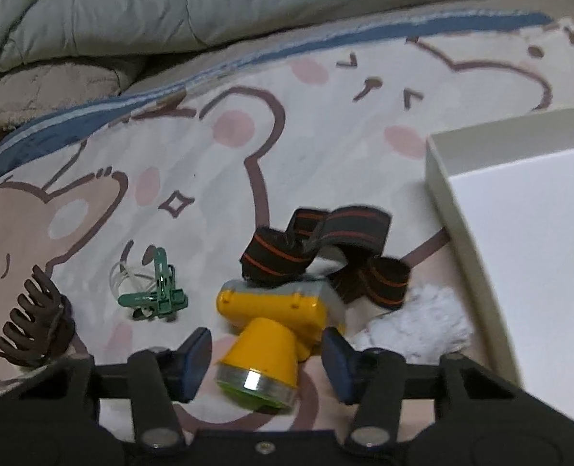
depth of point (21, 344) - 23 cm.
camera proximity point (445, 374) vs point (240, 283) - Point (445, 374).
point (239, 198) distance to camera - 30 cm.
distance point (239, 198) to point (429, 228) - 16 cm.
